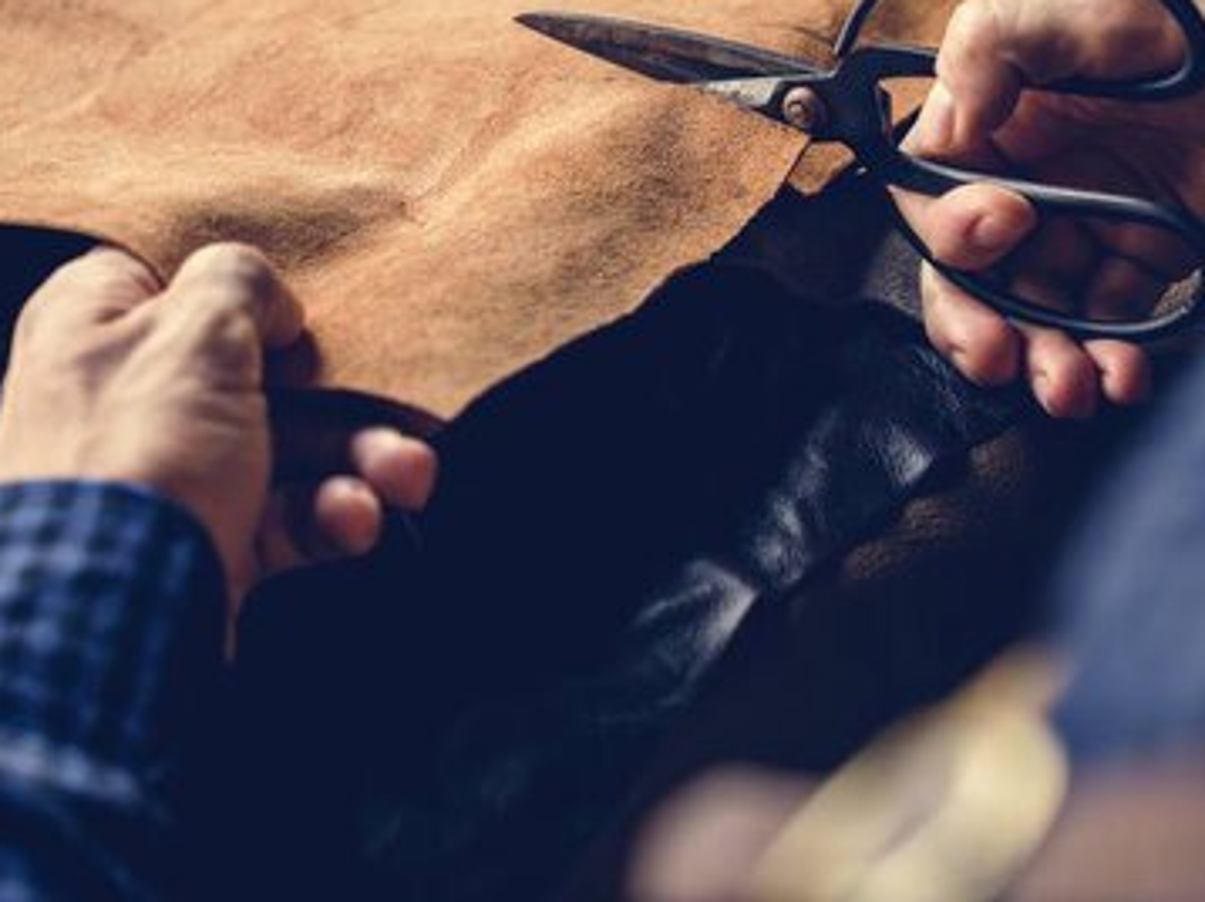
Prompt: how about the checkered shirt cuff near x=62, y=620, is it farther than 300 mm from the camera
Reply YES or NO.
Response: YES

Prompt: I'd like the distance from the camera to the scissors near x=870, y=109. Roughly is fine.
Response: 840 mm

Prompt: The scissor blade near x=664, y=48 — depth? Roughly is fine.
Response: 865 mm

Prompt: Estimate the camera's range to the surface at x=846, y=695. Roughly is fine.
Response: 776 mm

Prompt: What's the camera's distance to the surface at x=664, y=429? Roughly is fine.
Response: 811 mm

